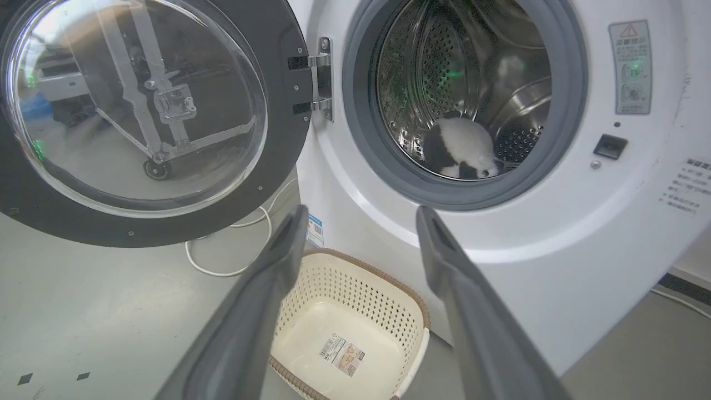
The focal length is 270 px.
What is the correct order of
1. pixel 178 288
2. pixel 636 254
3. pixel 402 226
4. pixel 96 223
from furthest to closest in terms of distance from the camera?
pixel 178 288, pixel 402 226, pixel 96 223, pixel 636 254

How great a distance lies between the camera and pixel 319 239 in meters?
0.728

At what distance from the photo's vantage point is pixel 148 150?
13.39 inches

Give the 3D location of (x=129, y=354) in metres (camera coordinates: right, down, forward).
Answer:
(-0.479, 0.337, 0.559)

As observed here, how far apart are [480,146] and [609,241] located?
13.37 inches

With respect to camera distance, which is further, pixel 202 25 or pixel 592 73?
pixel 202 25

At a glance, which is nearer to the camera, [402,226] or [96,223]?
[96,223]

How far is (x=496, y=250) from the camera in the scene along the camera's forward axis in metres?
0.396

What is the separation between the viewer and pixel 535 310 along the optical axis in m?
0.376

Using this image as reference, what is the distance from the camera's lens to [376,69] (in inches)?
18.56

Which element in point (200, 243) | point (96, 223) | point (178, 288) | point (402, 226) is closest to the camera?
point (96, 223)

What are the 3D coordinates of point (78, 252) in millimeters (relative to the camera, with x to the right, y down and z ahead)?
(-841, 169, 799)

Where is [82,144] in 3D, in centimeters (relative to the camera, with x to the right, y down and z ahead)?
(-31.9, -6.3, 30.9)

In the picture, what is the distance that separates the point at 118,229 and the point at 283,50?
0.365 m

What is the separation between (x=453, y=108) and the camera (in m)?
0.714

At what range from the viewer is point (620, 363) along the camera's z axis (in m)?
0.532

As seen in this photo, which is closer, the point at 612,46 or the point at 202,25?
the point at 612,46

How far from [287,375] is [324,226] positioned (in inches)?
13.58

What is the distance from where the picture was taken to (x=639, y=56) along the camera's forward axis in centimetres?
22.0

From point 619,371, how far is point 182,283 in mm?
1029

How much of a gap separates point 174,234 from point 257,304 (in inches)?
18.45

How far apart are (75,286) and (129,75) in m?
0.748

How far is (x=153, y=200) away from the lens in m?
0.375
